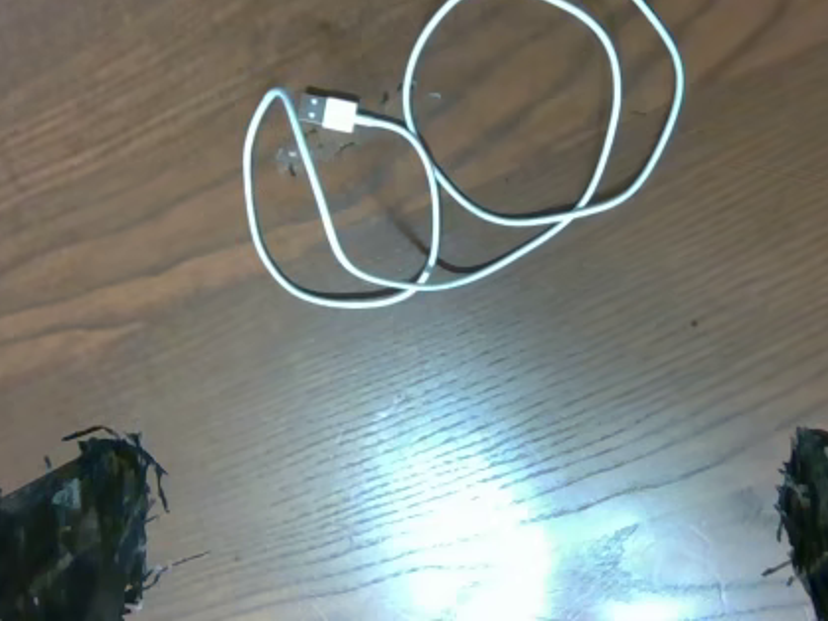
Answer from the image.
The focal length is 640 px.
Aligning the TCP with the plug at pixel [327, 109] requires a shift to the left.
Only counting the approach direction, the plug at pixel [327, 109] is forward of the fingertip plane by 8.6 in.
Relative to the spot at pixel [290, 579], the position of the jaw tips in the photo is higher.
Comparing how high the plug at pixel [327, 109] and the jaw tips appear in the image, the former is higher.
